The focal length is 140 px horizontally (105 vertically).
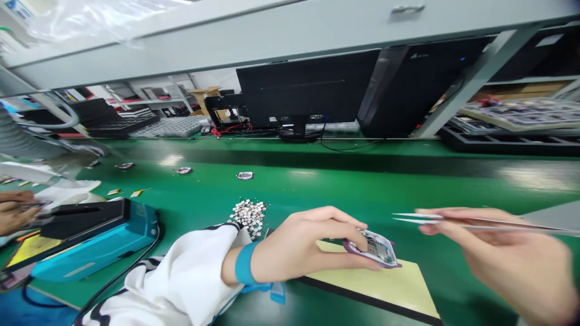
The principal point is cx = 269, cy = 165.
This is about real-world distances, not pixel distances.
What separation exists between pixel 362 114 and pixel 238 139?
23.14 inches

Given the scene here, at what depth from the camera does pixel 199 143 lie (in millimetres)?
824

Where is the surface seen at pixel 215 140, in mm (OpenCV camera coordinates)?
(-297, -181, 772)

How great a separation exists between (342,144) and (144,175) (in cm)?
80.8

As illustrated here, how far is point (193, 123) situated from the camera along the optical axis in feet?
2.846

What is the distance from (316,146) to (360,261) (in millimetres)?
525

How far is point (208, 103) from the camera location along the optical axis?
2.197 ft

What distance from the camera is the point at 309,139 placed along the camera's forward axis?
62.1 cm

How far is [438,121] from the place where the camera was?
49.0cm

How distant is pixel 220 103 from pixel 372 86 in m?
0.641

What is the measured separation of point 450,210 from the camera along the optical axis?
0.495 feet

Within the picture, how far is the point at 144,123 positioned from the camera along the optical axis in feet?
3.350

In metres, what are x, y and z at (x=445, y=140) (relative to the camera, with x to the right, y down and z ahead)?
(0.659, -0.126, 0.526)

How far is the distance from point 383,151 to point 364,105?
0.942 feet

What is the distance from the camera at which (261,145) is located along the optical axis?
2.294ft

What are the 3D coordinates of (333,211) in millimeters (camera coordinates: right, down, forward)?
(71, 68, 157)

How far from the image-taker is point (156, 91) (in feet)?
8.323
